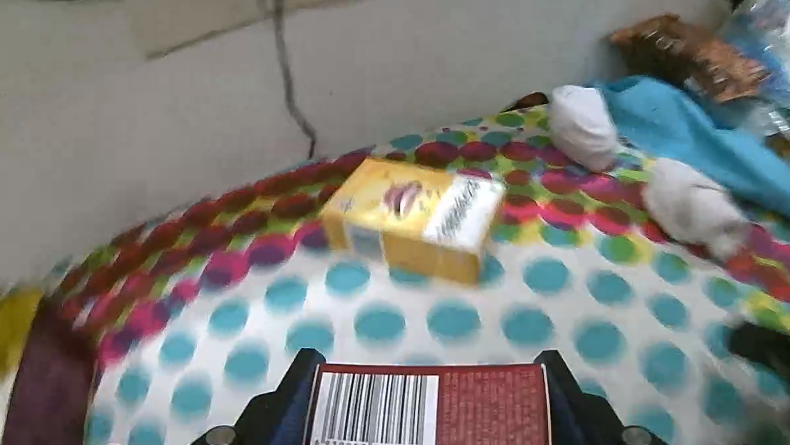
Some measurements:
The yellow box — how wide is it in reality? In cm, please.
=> Around 5.8 centimeters.
